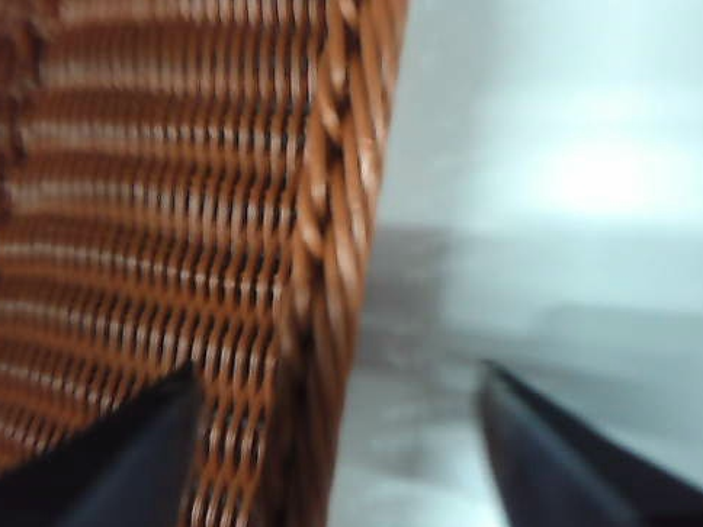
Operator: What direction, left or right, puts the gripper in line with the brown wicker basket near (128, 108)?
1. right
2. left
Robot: 2. left
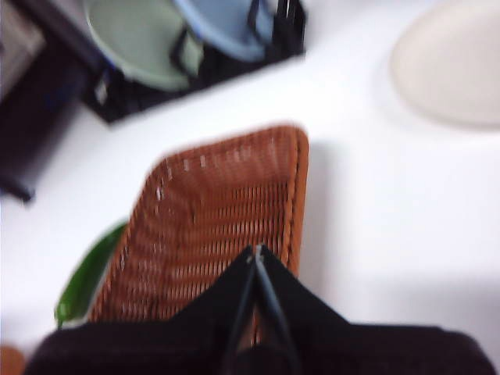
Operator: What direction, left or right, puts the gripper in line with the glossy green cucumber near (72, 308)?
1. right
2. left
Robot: 2. left
